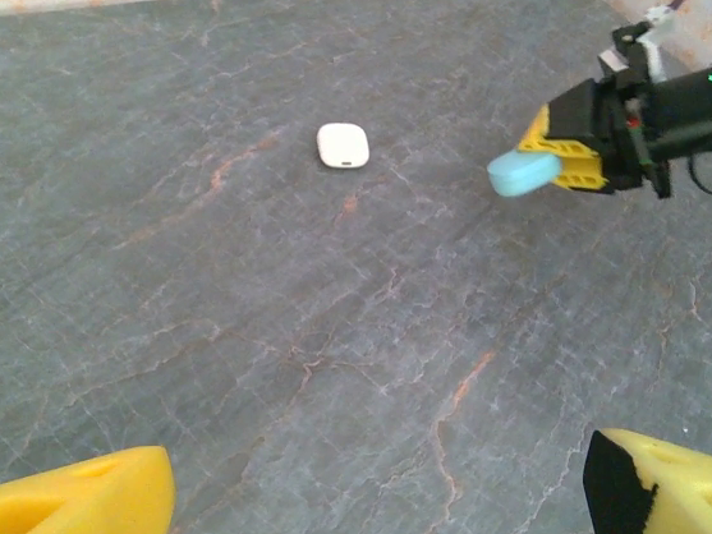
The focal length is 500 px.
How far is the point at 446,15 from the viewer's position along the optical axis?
641 millimetres

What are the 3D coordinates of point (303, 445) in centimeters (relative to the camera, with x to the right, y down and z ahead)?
(-3.2, 11.1, 31.1)

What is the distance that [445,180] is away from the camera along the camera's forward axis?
1.526ft

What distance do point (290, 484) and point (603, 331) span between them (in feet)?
0.881

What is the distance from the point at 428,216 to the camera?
1.432 feet

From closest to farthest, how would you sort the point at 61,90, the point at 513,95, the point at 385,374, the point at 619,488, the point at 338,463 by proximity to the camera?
the point at 619,488 < the point at 338,463 < the point at 385,374 < the point at 61,90 < the point at 513,95

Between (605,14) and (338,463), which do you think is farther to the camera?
(605,14)

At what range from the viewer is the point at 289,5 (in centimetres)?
59.5

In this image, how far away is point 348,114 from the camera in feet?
1.633

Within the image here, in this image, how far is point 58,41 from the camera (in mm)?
492

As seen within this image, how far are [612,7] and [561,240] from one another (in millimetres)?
563

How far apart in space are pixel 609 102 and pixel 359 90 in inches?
9.92

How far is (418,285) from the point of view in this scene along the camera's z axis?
0.393 metres

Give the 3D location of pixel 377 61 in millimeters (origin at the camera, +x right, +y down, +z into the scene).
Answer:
(24, -227, 557)

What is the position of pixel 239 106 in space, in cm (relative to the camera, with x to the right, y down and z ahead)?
(-11.0, -15.1, 47.9)

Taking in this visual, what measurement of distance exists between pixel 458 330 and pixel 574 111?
184mm

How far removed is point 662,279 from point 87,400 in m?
0.462

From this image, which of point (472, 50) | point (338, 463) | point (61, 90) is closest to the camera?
point (338, 463)

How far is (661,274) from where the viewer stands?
44.1 centimetres

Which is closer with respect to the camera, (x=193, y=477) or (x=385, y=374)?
(x=193, y=477)

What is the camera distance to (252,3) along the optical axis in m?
0.586

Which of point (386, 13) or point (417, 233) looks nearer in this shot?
point (417, 233)

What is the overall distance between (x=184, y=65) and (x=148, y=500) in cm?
49.6
